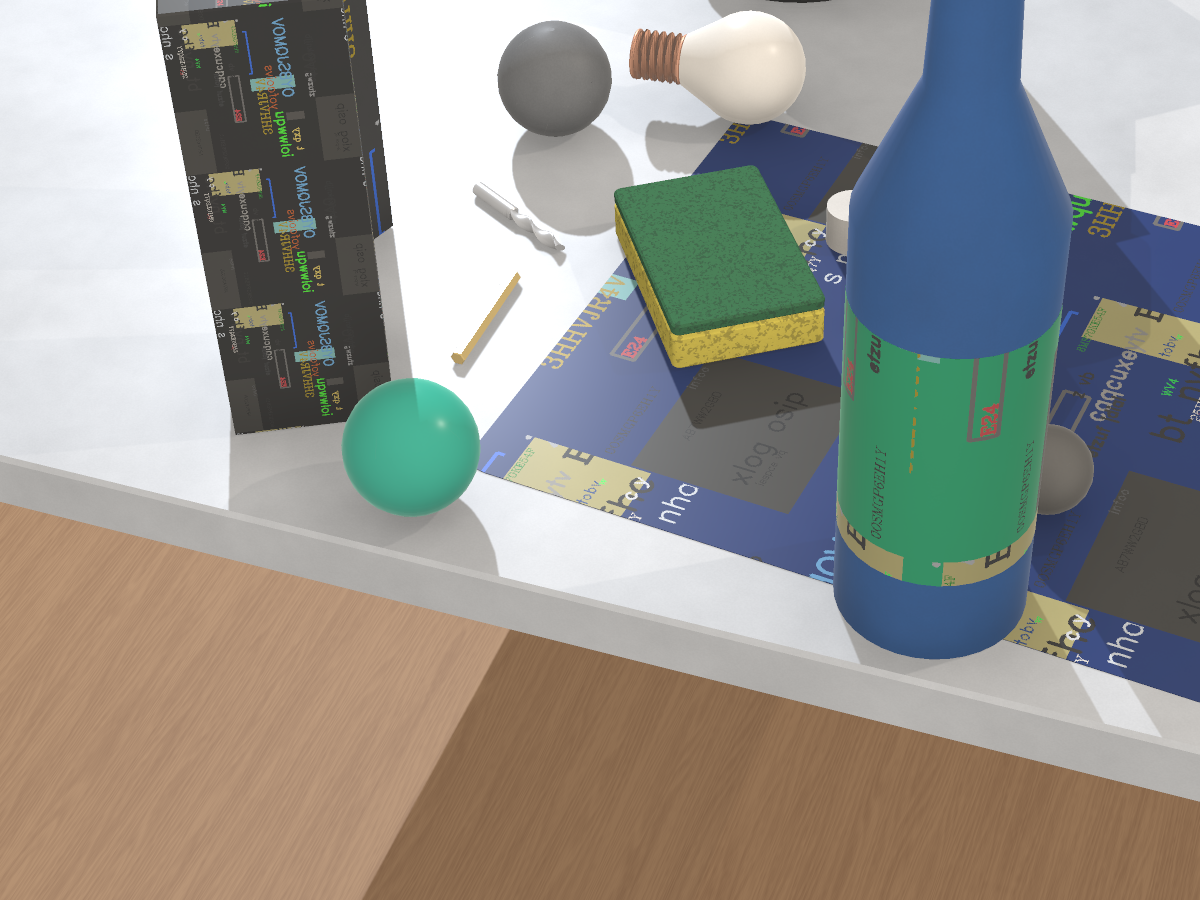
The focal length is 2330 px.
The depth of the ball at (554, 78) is 112.4cm.
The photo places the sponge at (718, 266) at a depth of 103.9cm.
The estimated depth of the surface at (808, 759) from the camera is 193.9cm.
